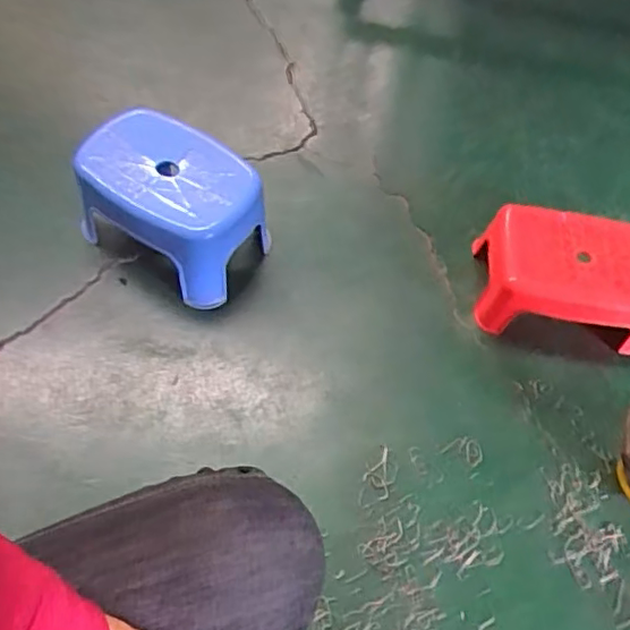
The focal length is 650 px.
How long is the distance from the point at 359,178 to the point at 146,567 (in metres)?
0.822

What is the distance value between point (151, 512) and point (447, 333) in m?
0.668

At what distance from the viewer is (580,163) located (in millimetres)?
1202

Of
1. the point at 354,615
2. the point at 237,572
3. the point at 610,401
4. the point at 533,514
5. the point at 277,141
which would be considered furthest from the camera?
the point at 277,141

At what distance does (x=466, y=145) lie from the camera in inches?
46.12

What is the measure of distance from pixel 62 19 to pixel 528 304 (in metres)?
1.015

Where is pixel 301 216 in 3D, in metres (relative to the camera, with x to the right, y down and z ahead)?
(-0.020, -0.154, 1.021)

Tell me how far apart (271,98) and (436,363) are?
0.557m

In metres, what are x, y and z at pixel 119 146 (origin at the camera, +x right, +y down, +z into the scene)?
(-0.260, -0.224, 0.863)

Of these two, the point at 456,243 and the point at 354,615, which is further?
the point at 456,243

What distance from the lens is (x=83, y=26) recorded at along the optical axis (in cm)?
122.6

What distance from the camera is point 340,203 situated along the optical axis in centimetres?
104.8

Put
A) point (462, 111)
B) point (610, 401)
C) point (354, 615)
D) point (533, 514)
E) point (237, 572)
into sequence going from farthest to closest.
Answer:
point (462, 111)
point (610, 401)
point (533, 514)
point (354, 615)
point (237, 572)

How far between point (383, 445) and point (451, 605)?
19.8cm

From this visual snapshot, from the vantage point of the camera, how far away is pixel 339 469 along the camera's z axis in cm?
80.7

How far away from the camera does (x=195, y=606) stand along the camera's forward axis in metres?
0.331

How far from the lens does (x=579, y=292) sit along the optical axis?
888 mm

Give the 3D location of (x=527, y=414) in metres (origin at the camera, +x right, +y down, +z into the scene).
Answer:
(0.287, 0.134, 0.877)

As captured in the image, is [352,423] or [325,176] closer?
[352,423]

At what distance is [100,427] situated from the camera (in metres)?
0.801

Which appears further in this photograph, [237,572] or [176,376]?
[176,376]

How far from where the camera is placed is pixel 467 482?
2.692ft

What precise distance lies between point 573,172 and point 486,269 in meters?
0.362
